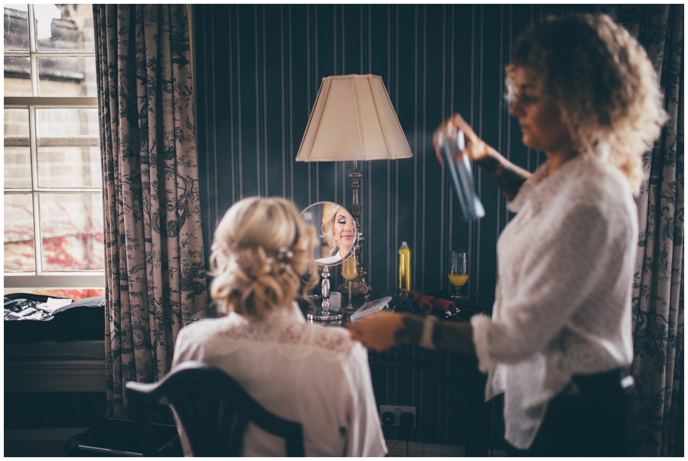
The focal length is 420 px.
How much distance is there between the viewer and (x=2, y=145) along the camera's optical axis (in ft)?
6.24

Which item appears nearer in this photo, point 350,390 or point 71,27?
point 350,390

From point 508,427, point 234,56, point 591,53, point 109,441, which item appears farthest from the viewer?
point 234,56

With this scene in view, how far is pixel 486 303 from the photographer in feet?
6.06

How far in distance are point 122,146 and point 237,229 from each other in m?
1.29

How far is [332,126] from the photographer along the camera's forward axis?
5.08 ft

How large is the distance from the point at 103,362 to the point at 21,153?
1.15 meters

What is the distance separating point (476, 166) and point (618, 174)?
1.13 m

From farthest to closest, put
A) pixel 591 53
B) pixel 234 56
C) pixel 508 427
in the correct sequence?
1. pixel 234 56
2. pixel 508 427
3. pixel 591 53

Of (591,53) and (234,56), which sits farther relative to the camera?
(234,56)

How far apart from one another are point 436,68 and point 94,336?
79.7 inches

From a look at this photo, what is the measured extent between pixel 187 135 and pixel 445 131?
1247 mm

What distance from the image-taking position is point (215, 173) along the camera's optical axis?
2.05 m

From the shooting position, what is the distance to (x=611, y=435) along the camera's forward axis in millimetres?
854

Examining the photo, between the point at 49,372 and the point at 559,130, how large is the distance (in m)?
2.31

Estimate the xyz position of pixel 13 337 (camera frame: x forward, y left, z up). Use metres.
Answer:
(1.92, 1.52, -0.49)

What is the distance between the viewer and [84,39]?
83.0 inches

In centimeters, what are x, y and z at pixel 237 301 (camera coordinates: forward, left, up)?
(87, 22, -15)

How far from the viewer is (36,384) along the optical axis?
197cm

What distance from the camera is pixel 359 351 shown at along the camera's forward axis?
0.86 m

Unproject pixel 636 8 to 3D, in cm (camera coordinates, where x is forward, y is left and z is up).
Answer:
(162, -113, 86)

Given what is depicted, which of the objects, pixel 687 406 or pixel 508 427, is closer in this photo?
pixel 508 427

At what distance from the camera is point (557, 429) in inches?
34.3
